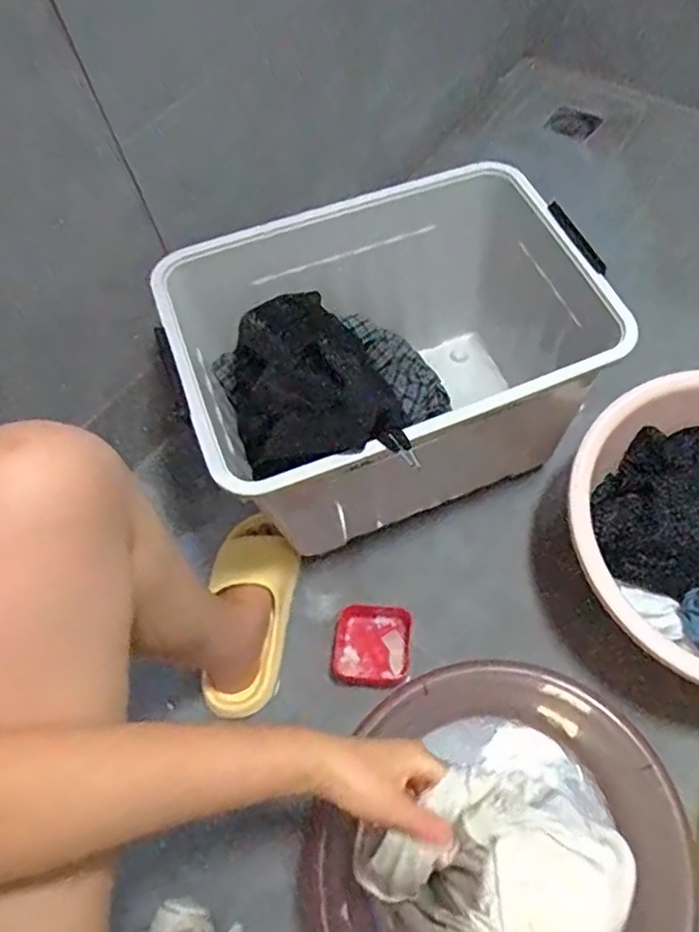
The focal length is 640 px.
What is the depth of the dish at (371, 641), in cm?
79.2
